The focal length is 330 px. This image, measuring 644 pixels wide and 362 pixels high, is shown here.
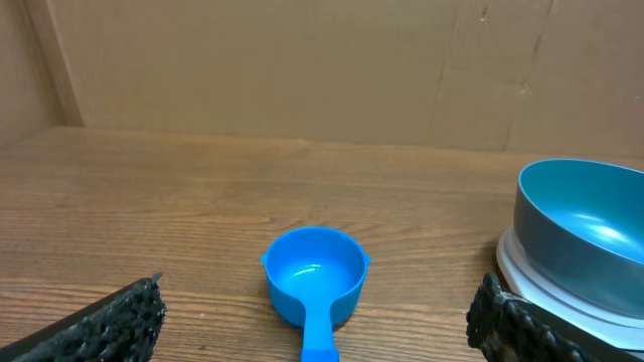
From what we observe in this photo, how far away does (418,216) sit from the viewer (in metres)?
0.417

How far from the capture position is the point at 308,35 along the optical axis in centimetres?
53.0

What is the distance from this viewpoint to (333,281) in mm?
306

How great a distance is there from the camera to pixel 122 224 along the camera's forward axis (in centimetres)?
38.0

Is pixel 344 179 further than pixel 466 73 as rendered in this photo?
No

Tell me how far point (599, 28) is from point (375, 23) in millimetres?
354

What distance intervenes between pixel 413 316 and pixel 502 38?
47.3cm

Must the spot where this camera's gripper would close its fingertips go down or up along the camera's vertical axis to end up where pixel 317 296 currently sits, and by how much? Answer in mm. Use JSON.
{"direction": "down", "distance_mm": 70}

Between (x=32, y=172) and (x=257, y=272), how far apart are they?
408 mm

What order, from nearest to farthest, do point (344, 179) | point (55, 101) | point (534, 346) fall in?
point (534, 346) → point (344, 179) → point (55, 101)

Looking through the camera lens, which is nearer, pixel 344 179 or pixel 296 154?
pixel 344 179

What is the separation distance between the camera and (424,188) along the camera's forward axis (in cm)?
47.8

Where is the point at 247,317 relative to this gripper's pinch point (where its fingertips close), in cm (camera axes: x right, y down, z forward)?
(-6.5, 8.3, 18.5)

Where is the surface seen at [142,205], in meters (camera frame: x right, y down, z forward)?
(-0.231, 0.031, 0.415)

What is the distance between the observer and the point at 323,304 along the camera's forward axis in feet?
0.775

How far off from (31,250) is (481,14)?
669mm

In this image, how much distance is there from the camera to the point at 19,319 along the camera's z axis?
0.270 m

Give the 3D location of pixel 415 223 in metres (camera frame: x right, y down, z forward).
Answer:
(0.113, 0.052, 0.402)

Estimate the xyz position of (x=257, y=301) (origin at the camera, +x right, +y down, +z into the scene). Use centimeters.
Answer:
(-6.0, 10.8, 29.5)

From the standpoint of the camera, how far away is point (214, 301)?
0.962 feet

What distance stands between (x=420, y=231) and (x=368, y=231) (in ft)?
0.204

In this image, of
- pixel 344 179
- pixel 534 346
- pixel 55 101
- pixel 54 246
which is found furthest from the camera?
pixel 55 101

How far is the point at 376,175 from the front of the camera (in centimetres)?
50.6

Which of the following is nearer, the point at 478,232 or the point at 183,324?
the point at 183,324

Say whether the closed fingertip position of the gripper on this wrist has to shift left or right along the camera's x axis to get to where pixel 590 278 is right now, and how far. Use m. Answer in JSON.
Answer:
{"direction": "right", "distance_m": 0.199}

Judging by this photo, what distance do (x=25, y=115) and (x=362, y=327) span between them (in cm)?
68.1

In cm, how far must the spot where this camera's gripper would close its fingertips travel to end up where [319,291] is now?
21.6
